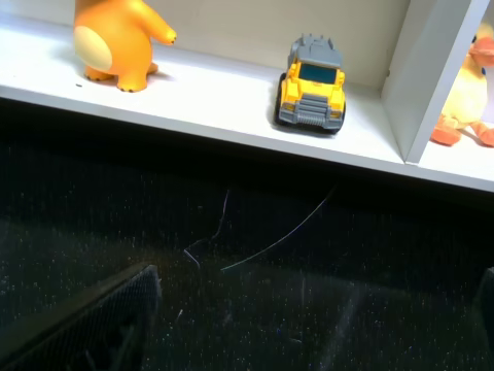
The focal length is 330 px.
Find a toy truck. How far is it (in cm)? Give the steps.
Location: (311, 83)
Endpoints: (307, 125), (322, 36)
Span in the image = √((322 - 307)² + (125 - 36)²) = 90 px
True span ≈ 8.3 cm
Distance = focal length · true span / span in the image = 330 · 8.3 / 90 = 30.4 cm
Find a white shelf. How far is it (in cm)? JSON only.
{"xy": [213, 103], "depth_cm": 33.1}
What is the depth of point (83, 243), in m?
0.282
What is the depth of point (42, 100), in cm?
29.1
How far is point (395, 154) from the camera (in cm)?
31.0
